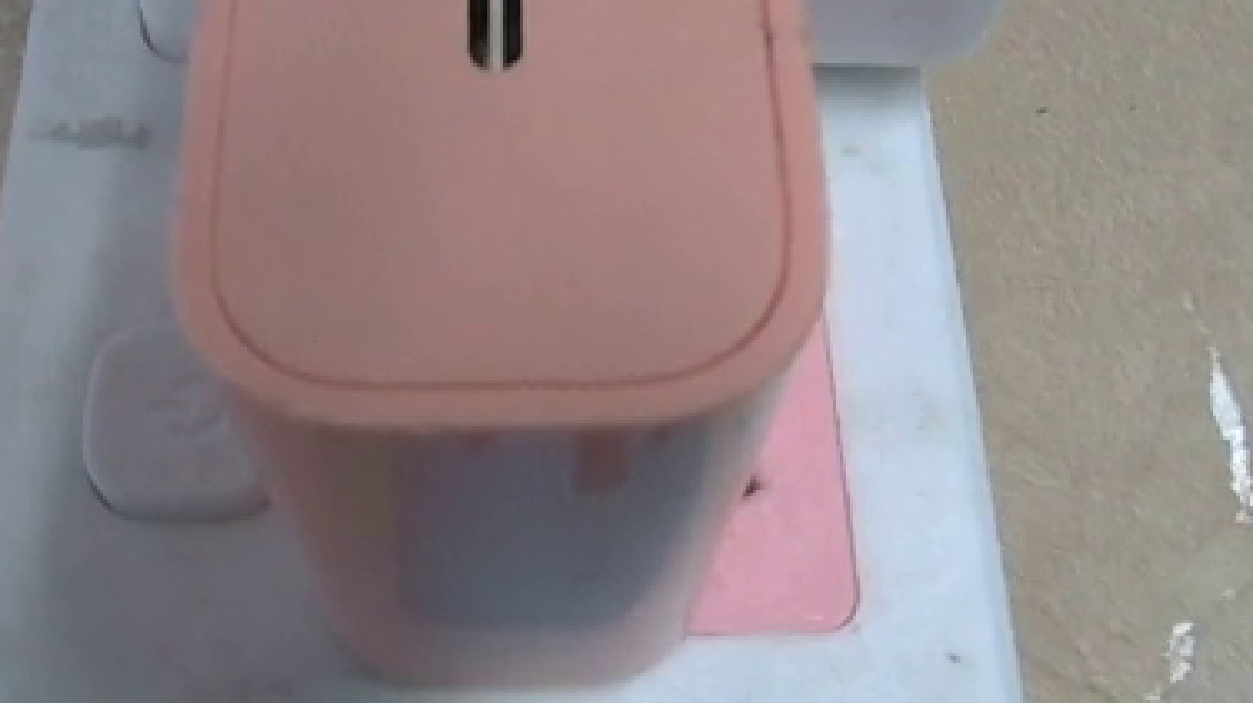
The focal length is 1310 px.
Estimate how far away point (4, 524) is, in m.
0.094
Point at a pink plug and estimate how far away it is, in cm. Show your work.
Pixel: (504, 208)
Edge pixels: (181, 196), (821, 196)
Apparent size = 821 - 181 = 640 px
Actual size: about 2.7 cm
Distance from the camera = focal length * actual size / apparent size = 1310 * 2.7 / 640 = 5.5 cm
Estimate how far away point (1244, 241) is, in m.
0.160
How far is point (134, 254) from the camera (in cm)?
10.2
